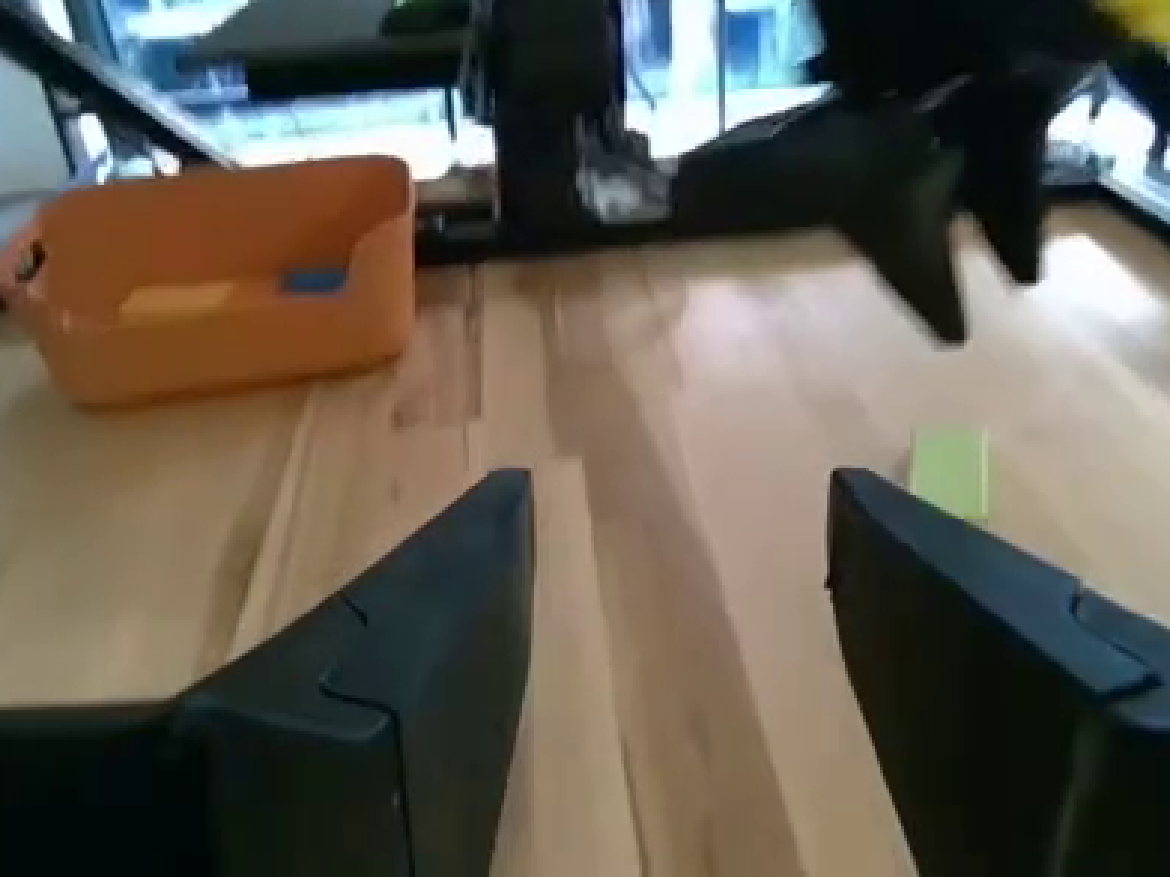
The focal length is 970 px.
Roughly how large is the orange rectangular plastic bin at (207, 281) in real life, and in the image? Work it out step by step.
Real size ≈ 18.7 cm
Edges: (11, 307), (413, 257)
Size in pixels = √((413 − 11)² + (307 − 257)²) = 405 px
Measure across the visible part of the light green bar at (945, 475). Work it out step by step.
Real size ≈ 2.9 cm
Edges: (908, 475), (986, 475)
Size in pixels = 986 − 908 = 78 px
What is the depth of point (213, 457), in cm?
44.1
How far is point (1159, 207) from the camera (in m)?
0.59
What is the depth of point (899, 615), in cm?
8.4
